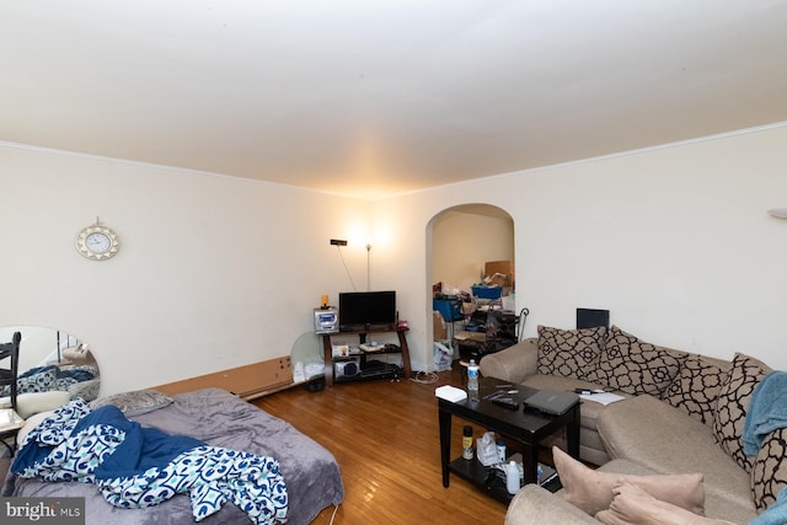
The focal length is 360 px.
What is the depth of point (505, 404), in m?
2.228
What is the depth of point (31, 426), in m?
2.283
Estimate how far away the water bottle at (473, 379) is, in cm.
239.1
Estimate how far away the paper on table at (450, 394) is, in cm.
233.2
